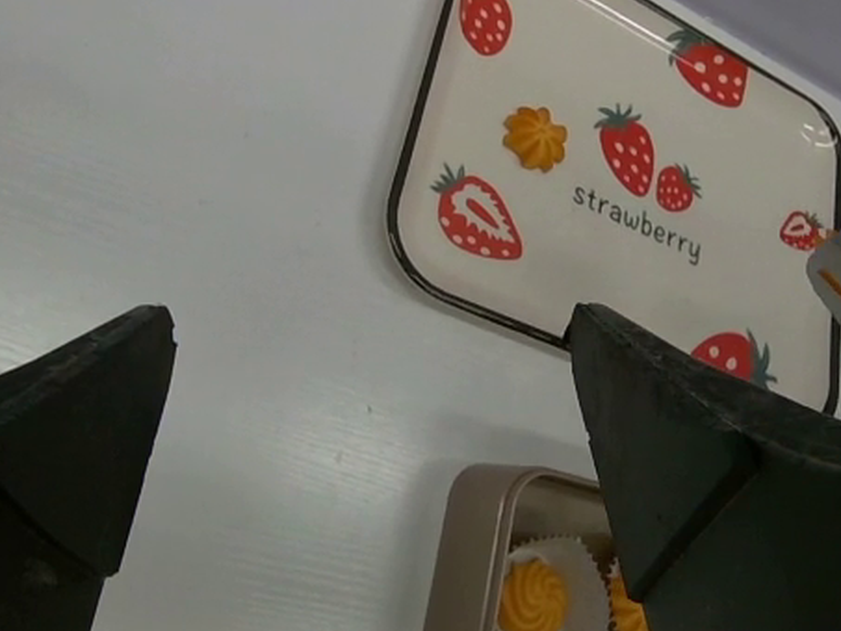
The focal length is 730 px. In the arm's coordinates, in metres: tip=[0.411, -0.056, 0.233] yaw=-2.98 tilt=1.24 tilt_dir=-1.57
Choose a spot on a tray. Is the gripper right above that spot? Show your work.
Tray: at (598, 154)
Spot straight below the gripper: (193, 407)
Gap right in the image ≈ 0.244 m
Gap up in the image ≈ 0.167 m
Image right, in the arm's axes = (cos(yaw), sin(yaw)) = (cos(-2.98), sin(-2.98)) = (-0.987, -0.161)
Image up, in the arm's axes = (-sin(yaw), cos(yaw)) = (0.161, -0.987)
Move = gap right × image right + gap up × image up = 0.244 × (-0.987, -0.161) + 0.167 × (0.161, -0.987) = (-0.214, -0.204) m
New position = tip + move = (0.411, -0.056) + (-0.214, -0.204) = (0.197, -0.260) m
Length of the move = √((-0.214)² + (-0.204)²) = 0.296 m
Lined up (within 0.02 m)? 0.296 ≥ 0.02, so no
